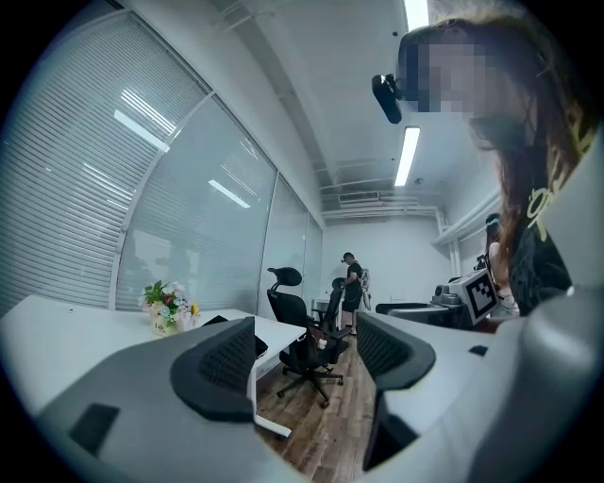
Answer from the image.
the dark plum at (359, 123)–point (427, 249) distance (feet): can't see any dark plum
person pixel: (351, 282)
